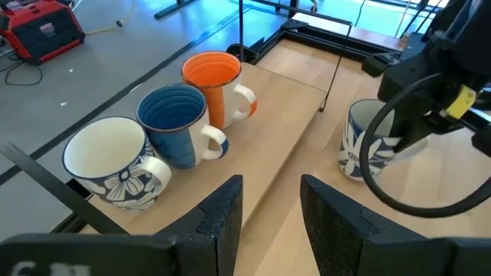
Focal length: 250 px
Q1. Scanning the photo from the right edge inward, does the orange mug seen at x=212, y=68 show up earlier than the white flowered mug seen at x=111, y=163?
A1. yes

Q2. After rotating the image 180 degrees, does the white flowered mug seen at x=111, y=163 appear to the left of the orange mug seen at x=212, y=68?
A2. no

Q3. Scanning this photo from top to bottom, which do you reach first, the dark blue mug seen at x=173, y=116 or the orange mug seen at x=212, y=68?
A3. the orange mug

